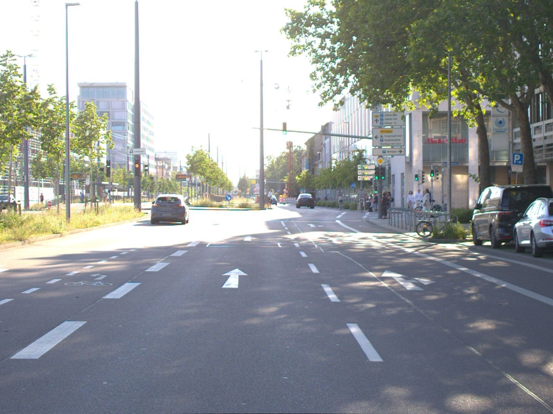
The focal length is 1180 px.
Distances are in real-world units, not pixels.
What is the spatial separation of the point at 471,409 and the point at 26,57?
110 ft

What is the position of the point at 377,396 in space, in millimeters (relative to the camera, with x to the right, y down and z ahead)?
(751, 1400, 8796)

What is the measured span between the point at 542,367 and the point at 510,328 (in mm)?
3160

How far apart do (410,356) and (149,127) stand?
213 feet

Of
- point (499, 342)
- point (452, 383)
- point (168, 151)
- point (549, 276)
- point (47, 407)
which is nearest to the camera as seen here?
point (47, 407)

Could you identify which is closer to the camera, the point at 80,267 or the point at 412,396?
the point at 412,396

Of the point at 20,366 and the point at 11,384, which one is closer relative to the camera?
the point at 11,384

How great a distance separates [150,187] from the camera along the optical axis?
7513cm

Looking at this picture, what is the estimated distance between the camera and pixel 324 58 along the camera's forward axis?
5458 cm

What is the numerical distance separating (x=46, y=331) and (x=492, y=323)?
17.1 ft

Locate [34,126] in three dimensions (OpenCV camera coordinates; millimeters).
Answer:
(-8101, -2675, 39586)

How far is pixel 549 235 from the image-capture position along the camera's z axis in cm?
2904

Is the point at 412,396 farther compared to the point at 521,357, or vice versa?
the point at 521,357

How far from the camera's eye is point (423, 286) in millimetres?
19311

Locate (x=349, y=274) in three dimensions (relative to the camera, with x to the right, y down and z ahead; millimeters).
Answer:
(1355, 1233, 21831)

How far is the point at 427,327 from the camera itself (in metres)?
13.6

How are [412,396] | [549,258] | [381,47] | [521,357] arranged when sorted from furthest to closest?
[381,47] > [549,258] > [521,357] > [412,396]

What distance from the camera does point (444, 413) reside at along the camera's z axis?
26.9 feet

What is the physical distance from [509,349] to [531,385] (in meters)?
2.29

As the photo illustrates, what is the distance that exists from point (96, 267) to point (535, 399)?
14.9m

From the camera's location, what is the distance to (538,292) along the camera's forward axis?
1861 cm

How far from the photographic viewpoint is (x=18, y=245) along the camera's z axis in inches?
1191

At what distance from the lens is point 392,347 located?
11713mm
